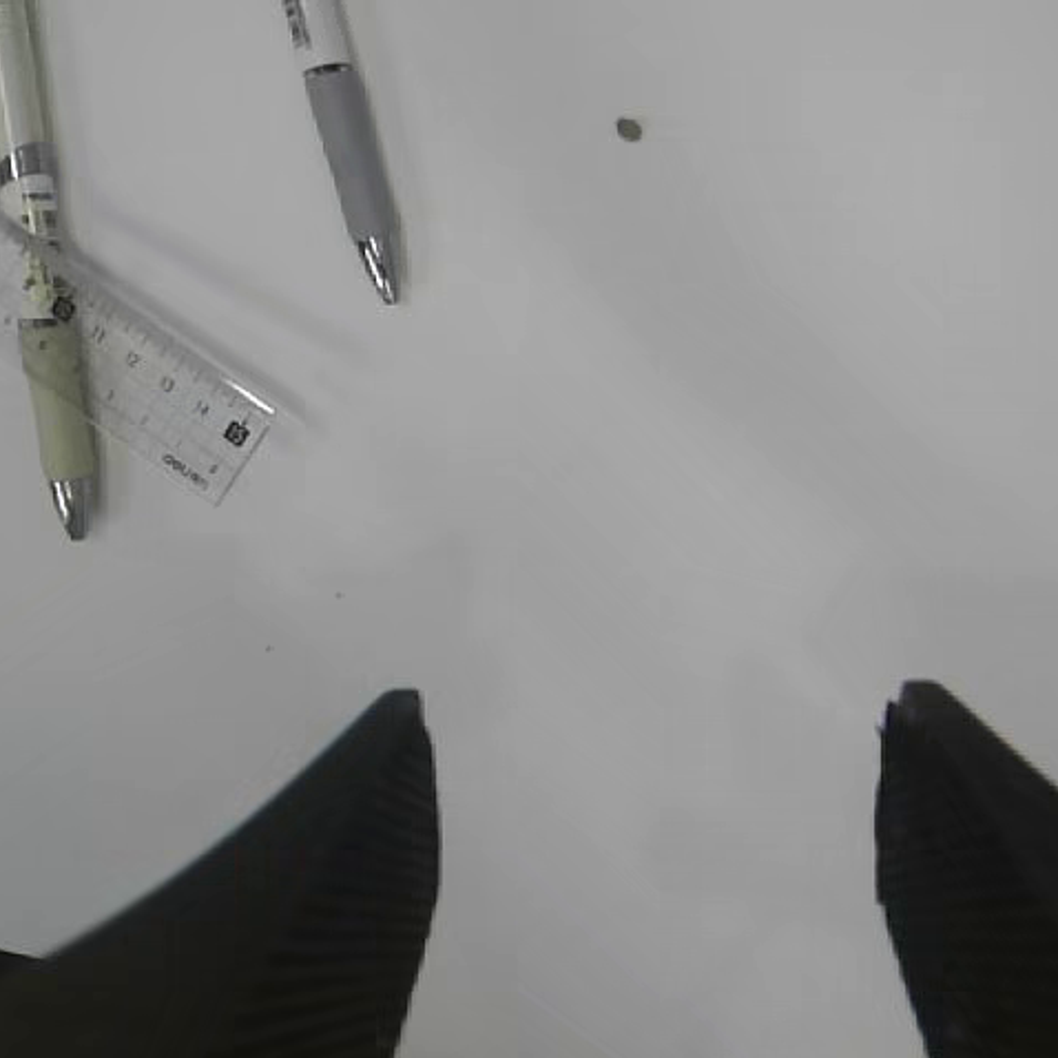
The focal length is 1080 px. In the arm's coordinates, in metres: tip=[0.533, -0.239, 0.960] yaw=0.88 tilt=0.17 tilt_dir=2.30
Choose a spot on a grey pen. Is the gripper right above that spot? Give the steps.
Grey pen: at (353, 164)
Going straight down, the gripper lands at: (625, 421)
Error right in the image: about -0.064 m
Error up in the image: about 0.063 m
Image right, in the arm's axes = (cos(yaw), sin(yaw)) = (cos(0.88), sin(0.88)) = (0.637, 0.771)
Image up, in the arm's axes = (-sin(yaw), cos(yaw)) = (-0.771, 0.637)
Move = error right * image right + error up * image up = -0.064 * (0.637, 0.771) + 0.063 * (-0.771, 0.637) = (-0.089, -0.009) m
New position = tip + move = (0.533, -0.239) + (-0.089, -0.009) = (0.444, -0.248) m
Distance to move = sqrt((-0.089)^2 + (-0.009)^2) = 0.089 m
Lined up (within 0.02 m)? 0.089 >= 0.02, so no
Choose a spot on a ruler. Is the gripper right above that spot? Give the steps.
Ruler: at (151, 388)
Going straight down, the gripper lands at: (625, 421)
Error right in the image: about -0.113 m
Error up in the image: about 0.011 m
Image right, in the arm's axes = (cos(yaw), sin(yaw)) = (cos(0.88), sin(0.88)) = (0.637, 0.771)
Image up, in the arm's axes = (-sin(yaw), cos(yaw)) = (-0.771, 0.637)
Move = error right * image right + error up * image up = -0.113 * (0.637, 0.771) + 0.011 * (-0.771, 0.637) = (-0.080, -0.080) m
New position = tip + move = (0.533, -0.239) + (-0.080, -0.080) = (0.453, -0.319) m
Distance to move = sqrt((-0.080)^2 + (-0.080)^2) = 0.113 m
Lined up (within 0.02 m)? 0.113 >= 0.02, so no
